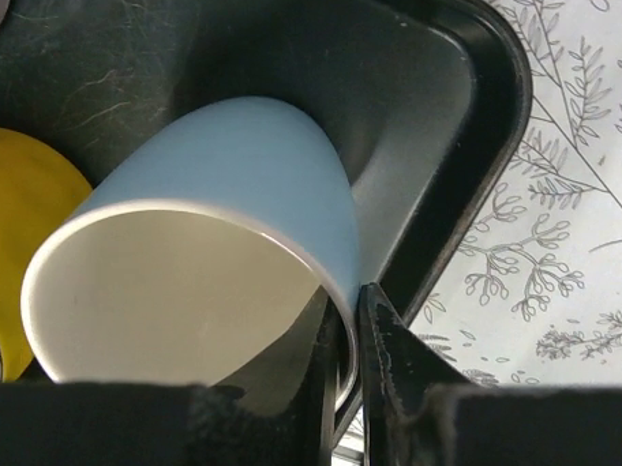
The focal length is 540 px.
estimated depth of the surface at (231, 427):
3 centimetres
camera proximity the surface at (141, 230) vs the surface at (124, 83):
the surface at (141, 230)
closer: the surface at (37, 40) or the surface at (163, 280):
the surface at (163, 280)
